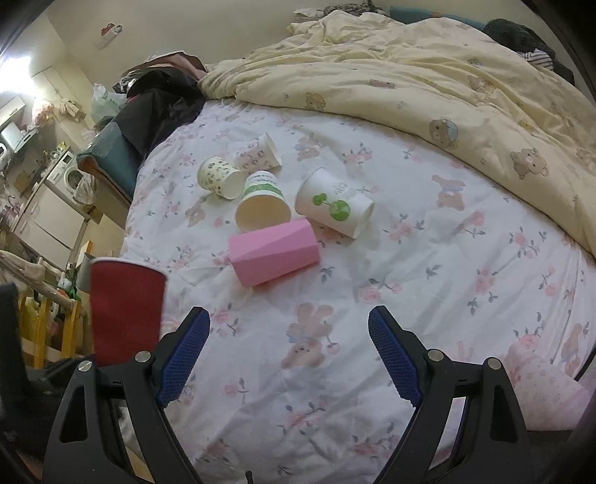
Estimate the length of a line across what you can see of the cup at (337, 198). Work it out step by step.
Actual span: about 5.7 cm
Endpoints: (322, 223), (347, 183)
Span in the image = sqrt((347 - 322)^2 + (223 - 183)^2) = 47 px
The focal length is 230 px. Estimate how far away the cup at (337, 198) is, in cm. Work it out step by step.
Distance = focal length * actual span / span in the image = 230 * 5.7 / 47 = 27.9 cm
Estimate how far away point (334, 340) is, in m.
0.219
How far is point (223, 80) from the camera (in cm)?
66.6
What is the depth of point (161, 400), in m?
0.056
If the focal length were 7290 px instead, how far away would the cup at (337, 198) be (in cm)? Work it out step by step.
Distance = focal length * actual span / span in the image = 7290 * 5.7 / 47 = 884.1 cm
